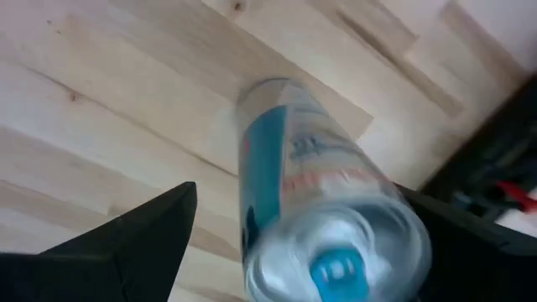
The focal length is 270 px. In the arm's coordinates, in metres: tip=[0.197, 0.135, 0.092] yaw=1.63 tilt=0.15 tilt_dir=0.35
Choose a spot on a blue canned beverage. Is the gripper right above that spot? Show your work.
Blue canned beverage: at (336, 246)
Where the gripper would land: (292, 194)
Error right in the image: about 0.007 m
Error up in the image: about 0.011 m, ignoring height (the point only appears below the landing spot because of the viewpoint)
Image right, in the arm's axes = (cos(yaw), sin(yaw)) = (cos(1.63), sin(1.63)) = (-0.059, 0.998)
Image up, in the arm's axes = (-sin(yaw), cos(yaw)) = (-0.998, -0.059)
Move = error right * image right + error up * image up = 0.007 * (-0.059, 0.998) + 0.011 * (-0.998, -0.059) = (-0.011, 0.006) m
Target = tip + move = (0.197, 0.135) + (-0.011, 0.006) = (0.186, 0.141) m
Length of the move = sqrt((-0.011)^2 + 0.006^2) = 0.013 m
Lined up (within 0.02 m)? 0.013 < 0.02, so yes
